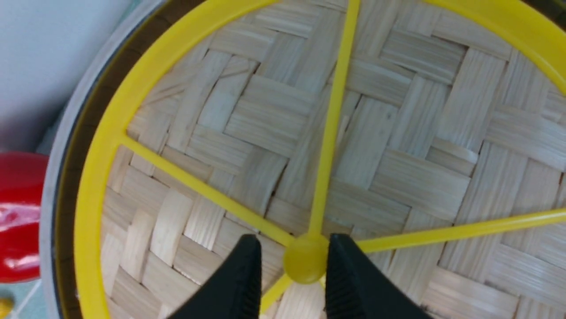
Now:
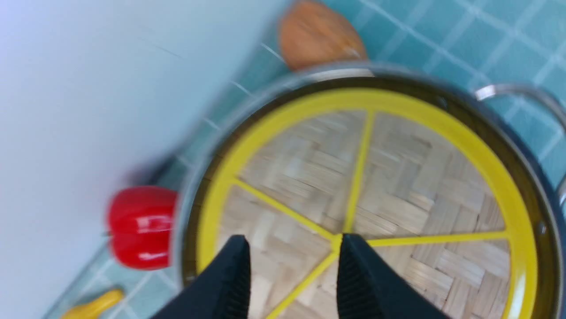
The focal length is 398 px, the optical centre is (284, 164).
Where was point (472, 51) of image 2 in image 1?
out of view
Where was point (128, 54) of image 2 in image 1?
out of view
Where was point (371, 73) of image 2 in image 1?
out of view
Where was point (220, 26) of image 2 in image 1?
out of view
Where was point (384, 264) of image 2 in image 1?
on the gripper
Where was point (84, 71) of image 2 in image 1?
out of view
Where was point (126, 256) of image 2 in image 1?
out of view
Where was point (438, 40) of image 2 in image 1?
out of view
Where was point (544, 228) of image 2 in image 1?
out of view
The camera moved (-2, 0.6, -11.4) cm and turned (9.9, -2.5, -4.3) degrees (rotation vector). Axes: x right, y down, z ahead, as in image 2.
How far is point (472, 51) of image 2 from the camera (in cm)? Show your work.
Same point in image 1: out of view, so can't triangulate
Depth by eye ~ 32.9 cm
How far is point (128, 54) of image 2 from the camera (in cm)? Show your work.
Same point in image 1: out of view, so can't triangulate
Depth by eye ~ 27.9 cm
